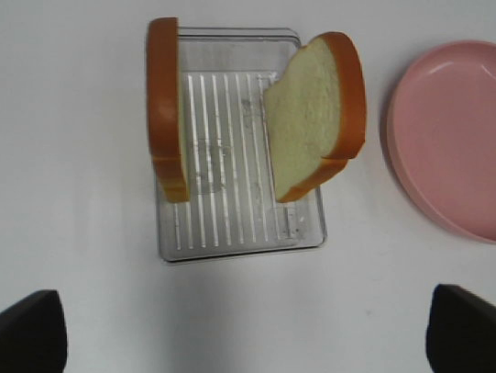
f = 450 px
gripper move toward the bread at pixel column 316, row 105:
Right 2 inches, up 1 inch, forward 9 inches.
sideways move to the pink plate at pixel column 465, row 118:
Right 9 inches.
the pink plate at pixel column 465, row 118 along-axis offset from the jaw tips:
14 inches.
